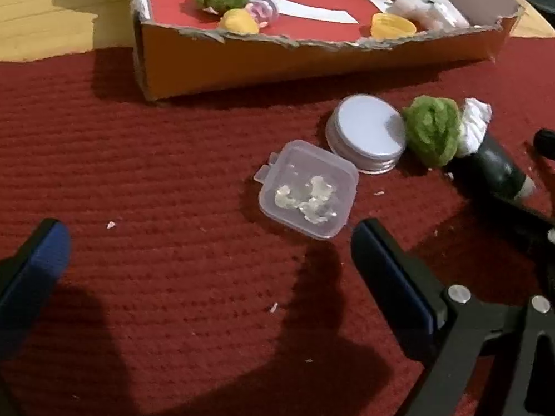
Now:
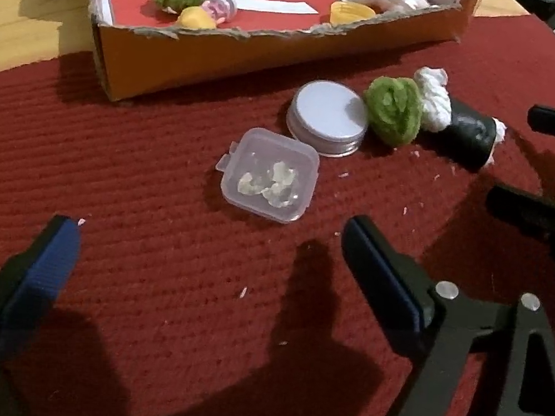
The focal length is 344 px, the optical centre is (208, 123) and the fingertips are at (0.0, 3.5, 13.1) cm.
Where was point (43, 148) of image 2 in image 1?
[77, 144]
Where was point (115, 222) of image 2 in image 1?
[148, 227]
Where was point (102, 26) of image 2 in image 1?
[145, 24]
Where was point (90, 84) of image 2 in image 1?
[127, 82]
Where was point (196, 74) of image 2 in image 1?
[237, 79]
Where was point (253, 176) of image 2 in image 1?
[291, 189]
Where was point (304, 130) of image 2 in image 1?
[343, 144]
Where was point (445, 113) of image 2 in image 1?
[480, 135]
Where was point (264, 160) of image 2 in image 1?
[303, 173]
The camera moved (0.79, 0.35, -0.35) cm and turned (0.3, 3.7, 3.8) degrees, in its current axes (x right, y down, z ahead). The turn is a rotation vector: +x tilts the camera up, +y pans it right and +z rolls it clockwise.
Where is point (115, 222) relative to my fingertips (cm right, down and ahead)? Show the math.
Same point in image 1: (148, 227)
Lens distortion: too large to triangulate
Depth by eye ≈ 12.7 cm
Right of the camera ≈ -3.6 cm
Down from the camera ≈ 3.9 cm
From the fingertips = (right, down, depth) - fingertips = (-3.6, 3.9, 12.7) - (0.0, 3.5, 13.1) = (-3.6, 0.4, -0.4) cm
Is that point where the fingertips would close? maybe
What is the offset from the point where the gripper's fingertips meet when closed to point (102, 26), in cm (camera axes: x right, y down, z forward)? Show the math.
Same point in image 1: (145, 24)
Lens distortion: too large to triangulate
Depth by eye ≈ 12.8 cm
Right of the camera ≈ -4.2 cm
Down from the camera ≈ -3.8 cm
From the fingertips = (right, down, depth) - fingertips = (-4.2, -3.8, 12.8) - (0.0, 3.5, 13.1) = (-4.2, -7.3, -0.3) cm
Is that point where the fingertips would close? no
